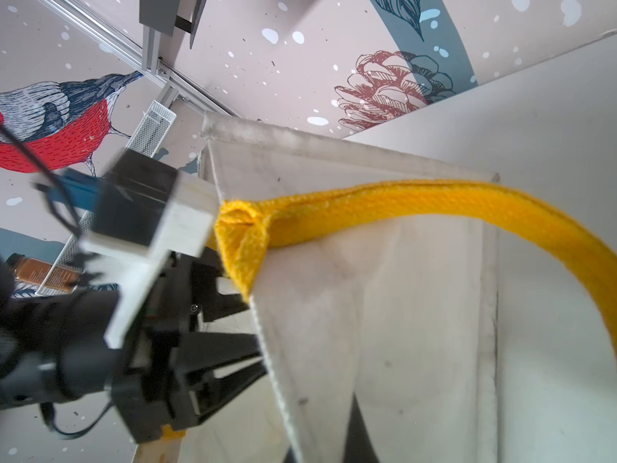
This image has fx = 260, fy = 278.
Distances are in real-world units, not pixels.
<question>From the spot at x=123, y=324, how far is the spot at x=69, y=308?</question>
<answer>4.0cm or so.</answer>
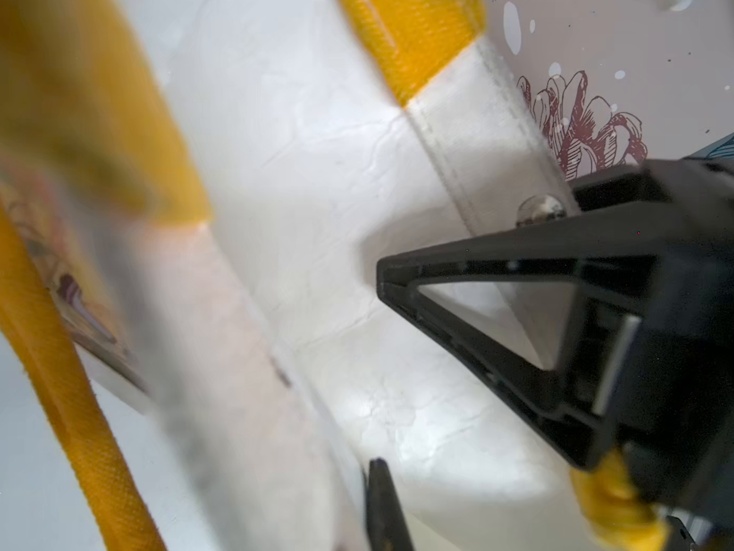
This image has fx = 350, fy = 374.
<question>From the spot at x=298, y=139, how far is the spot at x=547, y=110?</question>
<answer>56.0cm or so.</answer>
